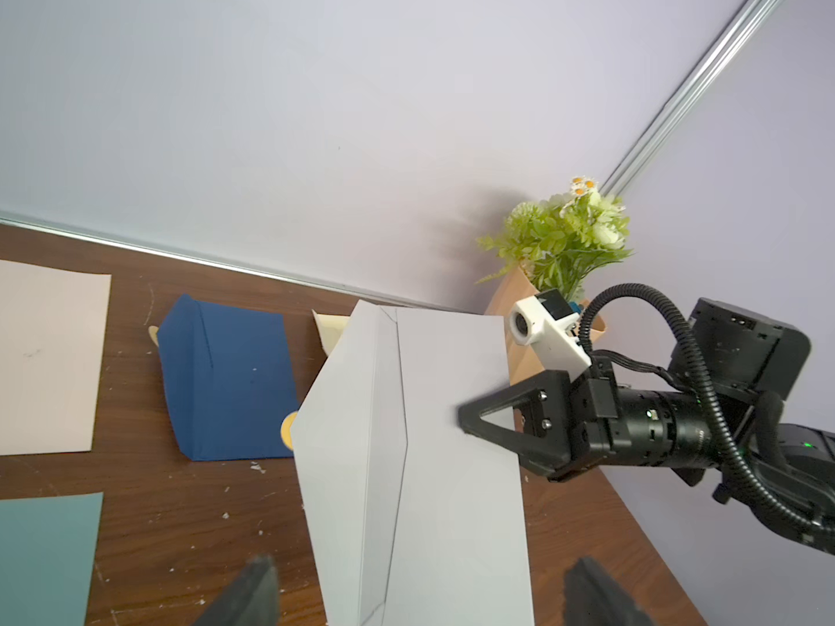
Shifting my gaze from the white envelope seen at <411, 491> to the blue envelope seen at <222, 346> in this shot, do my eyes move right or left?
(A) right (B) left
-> (B) left
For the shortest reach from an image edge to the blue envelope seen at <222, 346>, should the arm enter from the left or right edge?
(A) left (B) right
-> (A) left
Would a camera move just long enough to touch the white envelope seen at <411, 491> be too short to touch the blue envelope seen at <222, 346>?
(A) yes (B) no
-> (A) yes
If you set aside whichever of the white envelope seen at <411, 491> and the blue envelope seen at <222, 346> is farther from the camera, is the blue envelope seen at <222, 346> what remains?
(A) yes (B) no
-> (B) no
